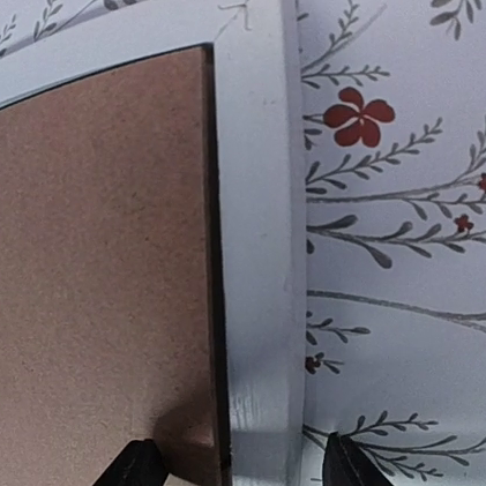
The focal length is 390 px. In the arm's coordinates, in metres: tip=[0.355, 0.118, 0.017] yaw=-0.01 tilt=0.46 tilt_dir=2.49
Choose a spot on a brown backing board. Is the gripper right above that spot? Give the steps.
Brown backing board: pixel (38, 334)
Where the gripper would land: (240, 456)
Gap right in the image ≈ -0.068 m
Gap up in the image ≈ 0.025 m
Image right, in the arm's axes = (cos(yaw), sin(yaw)) = (cos(-0.01), sin(-0.01)) = (1.000, -0.010)
Image up, in the arm's axes = (-sin(yaw), cos(yaw)) = (0.010, 1.000)
Move = gap right × image right + gap up × image up = -0.068 × (1.000, -0.010) + 0.025 × (0.010, 1.000) = (-0.068, 0.026) m
Goal = tip + move = (0.355, 0.118) + (-0.068, 0.026) = (0.287, 0.144) m
Distance to move = √((-0.068)² + 0.026²) = 0.073 m
Lined up (within 0.02 m)? 0.073 ≥ 0.02, so no
